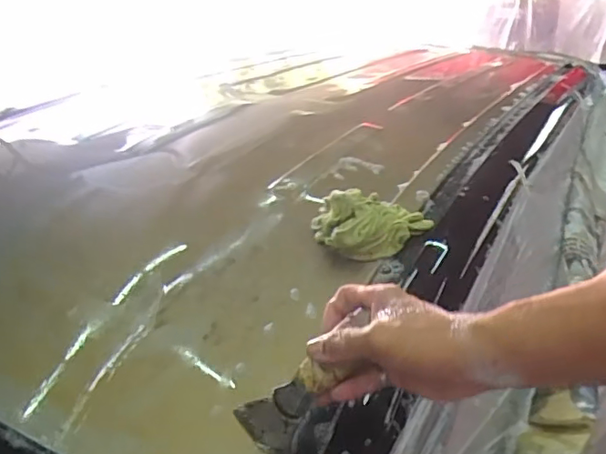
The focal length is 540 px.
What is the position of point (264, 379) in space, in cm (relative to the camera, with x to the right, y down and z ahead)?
(-3.8, 15.0, 53.2)

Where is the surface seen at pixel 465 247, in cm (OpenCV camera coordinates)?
(23.0, 2.8, 76.5)

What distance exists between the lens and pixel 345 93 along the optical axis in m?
1.255

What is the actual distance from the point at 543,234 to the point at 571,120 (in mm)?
478

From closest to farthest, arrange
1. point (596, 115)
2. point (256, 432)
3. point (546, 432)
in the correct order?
point (256, 432) < point (546, 432) < point (596, 115)

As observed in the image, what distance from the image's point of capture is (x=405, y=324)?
398 mm

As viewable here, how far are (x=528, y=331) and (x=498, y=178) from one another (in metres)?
0.529

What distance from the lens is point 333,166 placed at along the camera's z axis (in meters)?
0.853

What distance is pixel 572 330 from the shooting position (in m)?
0.363

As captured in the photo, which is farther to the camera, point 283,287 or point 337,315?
point 283,287

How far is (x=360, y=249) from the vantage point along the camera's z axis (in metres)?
0.640

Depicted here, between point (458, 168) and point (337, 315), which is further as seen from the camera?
point (458, 168)

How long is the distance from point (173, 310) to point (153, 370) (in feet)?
0.243

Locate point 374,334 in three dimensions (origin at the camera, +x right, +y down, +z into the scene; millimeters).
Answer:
(52, 79, 398)

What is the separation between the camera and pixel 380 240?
0.646 metres

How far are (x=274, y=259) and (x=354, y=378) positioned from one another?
25.7 centimetres

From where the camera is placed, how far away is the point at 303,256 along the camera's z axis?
2.203 ft

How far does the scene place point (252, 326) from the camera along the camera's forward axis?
0.579 m

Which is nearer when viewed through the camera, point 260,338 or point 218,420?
point 218,420

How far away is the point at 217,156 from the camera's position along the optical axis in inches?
35.44

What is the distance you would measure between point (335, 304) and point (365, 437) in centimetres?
11.9

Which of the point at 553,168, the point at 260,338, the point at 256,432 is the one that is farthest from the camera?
the point at 553,168

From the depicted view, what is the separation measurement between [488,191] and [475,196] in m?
0.039
